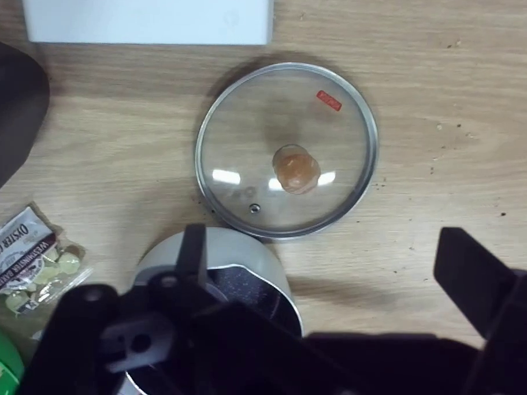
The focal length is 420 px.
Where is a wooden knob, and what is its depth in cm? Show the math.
Location: (295, 164)
Endpoints: (283, 146), (309, 190)
Size in pixels = √((309 − 283)² + (190 − 146)²) = 51 px
True size ≈ 4.4 cm
Depth = focal length × true size / size in pixels = 420 × 4.4 / 51 = 36.2 cm
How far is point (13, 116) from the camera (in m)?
0.248
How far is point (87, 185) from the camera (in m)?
0.391
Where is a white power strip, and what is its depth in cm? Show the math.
Location: (138, 11)
Endpoints: (25, 12), (272, 12)
Size in pixels = 272 − 25 = 247 px
True size ≈ 16.7 cm
Depth = focal length × true size / size in pixels = 420 × 16.7 / 247 = 28.4 cm
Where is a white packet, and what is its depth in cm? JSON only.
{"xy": [23, 264], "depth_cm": 39.1}
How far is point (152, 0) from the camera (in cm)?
29.0
